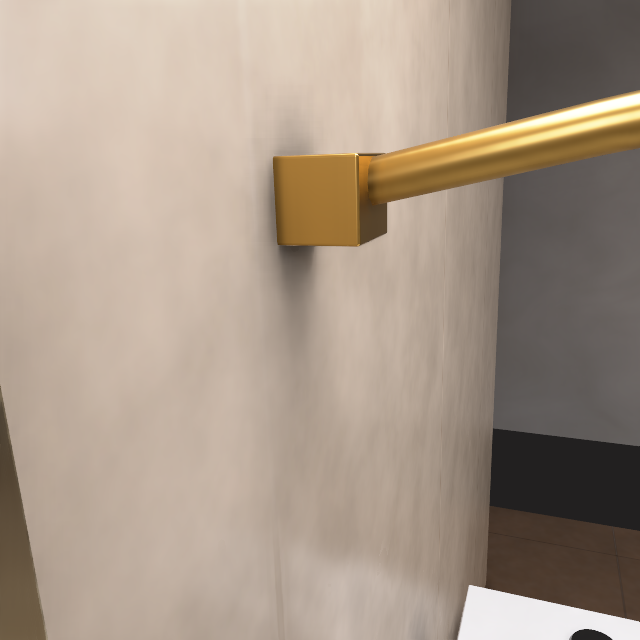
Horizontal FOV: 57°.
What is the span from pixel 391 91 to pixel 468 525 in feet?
3.885

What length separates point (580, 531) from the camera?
2416 mm

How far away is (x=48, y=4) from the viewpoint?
0.181 metres

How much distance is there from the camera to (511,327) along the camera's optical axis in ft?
10.416

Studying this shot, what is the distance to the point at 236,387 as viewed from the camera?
1.008ft

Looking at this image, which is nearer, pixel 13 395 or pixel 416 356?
pixel 13 395

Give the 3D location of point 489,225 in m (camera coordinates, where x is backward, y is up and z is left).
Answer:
(-1.476, 0.236, -0.423)

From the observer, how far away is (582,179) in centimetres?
287.2

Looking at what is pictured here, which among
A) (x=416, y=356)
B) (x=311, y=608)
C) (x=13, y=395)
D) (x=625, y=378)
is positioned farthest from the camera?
(x=625, y=378)

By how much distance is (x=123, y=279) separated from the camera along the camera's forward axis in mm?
221

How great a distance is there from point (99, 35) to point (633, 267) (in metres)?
3.134

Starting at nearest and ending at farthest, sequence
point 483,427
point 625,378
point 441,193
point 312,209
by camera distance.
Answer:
point 312,209 → point 441,193 → point 483,427 → point 625,378

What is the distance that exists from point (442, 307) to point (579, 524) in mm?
2004

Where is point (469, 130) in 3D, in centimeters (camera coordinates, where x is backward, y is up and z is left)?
(-104.5, 33.5, -26.4)

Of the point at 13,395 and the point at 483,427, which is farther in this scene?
the point at 483,427

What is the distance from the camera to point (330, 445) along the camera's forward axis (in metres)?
0.452

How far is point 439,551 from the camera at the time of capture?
101.9 cm

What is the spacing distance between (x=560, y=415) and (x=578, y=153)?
3.191m

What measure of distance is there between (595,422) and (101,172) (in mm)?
3368

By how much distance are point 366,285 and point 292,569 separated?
237 millimetres

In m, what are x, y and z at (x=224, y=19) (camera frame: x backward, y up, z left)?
(-0.275, 0.140, 0.044)

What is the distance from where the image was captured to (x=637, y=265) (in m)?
2.880

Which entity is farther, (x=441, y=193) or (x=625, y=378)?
(x=625, y=378)
